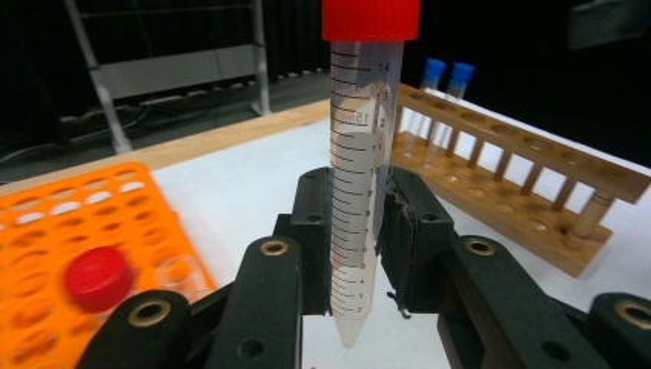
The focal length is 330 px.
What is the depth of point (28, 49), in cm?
116.8
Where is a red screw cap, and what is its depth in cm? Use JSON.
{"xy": [100, 275], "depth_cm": 10.9}
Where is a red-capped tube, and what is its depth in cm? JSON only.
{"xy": [358, 19], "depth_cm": 5.9}
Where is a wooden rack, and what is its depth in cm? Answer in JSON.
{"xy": [561, 234], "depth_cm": 28.8}
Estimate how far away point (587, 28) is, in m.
0.163
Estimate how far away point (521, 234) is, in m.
0.292
